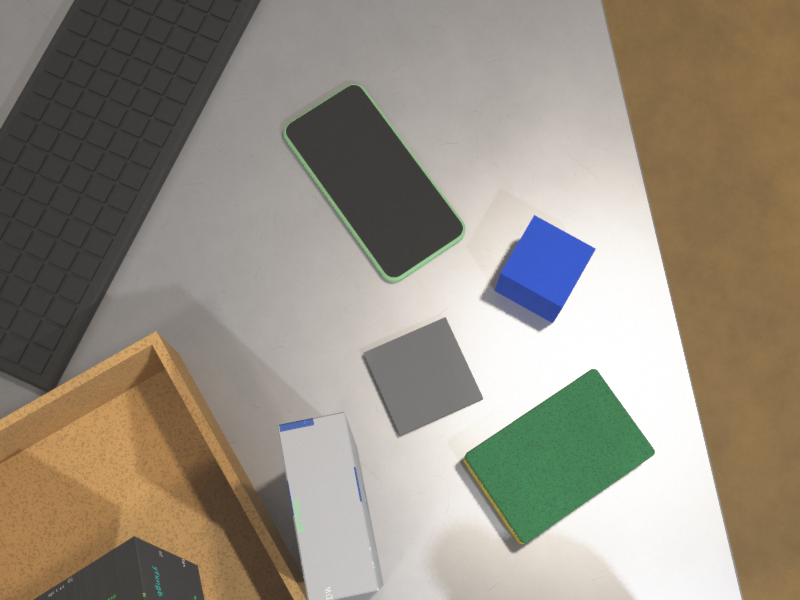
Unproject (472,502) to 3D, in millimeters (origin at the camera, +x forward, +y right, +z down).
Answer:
(771, 51, 144)

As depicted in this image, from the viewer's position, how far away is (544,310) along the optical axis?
0.784 m

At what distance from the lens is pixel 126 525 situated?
0.764 m

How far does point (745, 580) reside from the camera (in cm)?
143.9

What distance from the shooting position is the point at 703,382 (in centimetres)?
150.3

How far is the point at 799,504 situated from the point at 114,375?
3.460ft

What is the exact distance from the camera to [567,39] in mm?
858

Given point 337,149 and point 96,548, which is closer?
point 96,548

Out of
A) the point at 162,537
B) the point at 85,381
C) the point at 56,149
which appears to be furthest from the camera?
the point at 56,149

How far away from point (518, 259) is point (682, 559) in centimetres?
23.9

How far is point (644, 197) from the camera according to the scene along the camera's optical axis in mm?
826

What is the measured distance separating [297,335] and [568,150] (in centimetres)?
25.1

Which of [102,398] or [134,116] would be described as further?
[134,116]

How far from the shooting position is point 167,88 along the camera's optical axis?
83.2 cm

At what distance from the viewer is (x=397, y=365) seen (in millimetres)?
787

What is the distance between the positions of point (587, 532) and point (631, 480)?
0.049 metres

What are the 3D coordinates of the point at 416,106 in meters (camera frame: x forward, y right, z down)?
(0.844, 0.013, -0.150)
